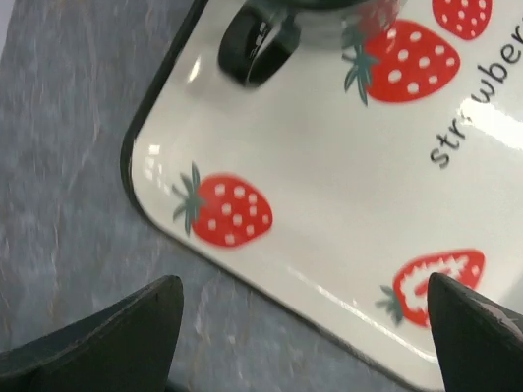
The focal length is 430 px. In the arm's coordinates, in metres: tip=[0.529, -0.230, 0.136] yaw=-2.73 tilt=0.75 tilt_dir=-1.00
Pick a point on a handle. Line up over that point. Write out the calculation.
Handle: at (253, 47)
Spot straight below the gripper: (332, 234)
Offset right in the picture: about -0.027 m
Offset up in the picture: about 0.091 m
Picture right, in the arm's axes = (cos(yaw), sin(yaw)) = (cos(-2.73), sin(-2.73)) = (-0.916, -0.400)
Picture up, in the arm's axes = (-sin(yaw), cos(yaw)) = (0.400, -0.916)
Move = offset right * picture right + offset up * picture up = -0.027 * (-0.916, -0.400) + 0.091 * (0.400, -0.916) = (0.061, -0.073) m
Target = tip + move = (0.529, -0.230) + (0.061, -0.073) = (0.590, -0.303) m
Length of the move = sqrt(0.061^2 + (-0.073)^2) = 0.095 m
Lined up before the move (within 0.02 m)? 0.095 >= 0.02, so no
